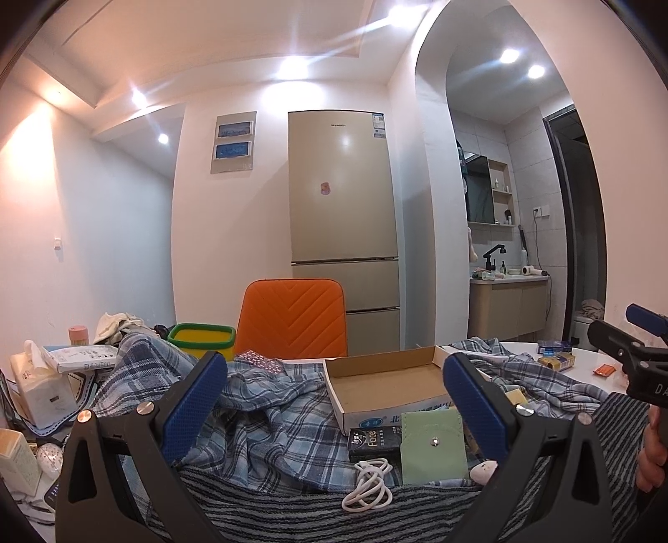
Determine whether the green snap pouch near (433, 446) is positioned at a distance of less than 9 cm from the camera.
No

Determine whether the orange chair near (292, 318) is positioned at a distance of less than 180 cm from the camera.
Yes

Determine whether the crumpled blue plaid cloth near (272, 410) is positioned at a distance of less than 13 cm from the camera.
No

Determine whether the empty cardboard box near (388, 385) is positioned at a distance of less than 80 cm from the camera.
Yes

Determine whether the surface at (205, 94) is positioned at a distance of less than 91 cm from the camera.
No

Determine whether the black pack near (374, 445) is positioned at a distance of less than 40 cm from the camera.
Yes

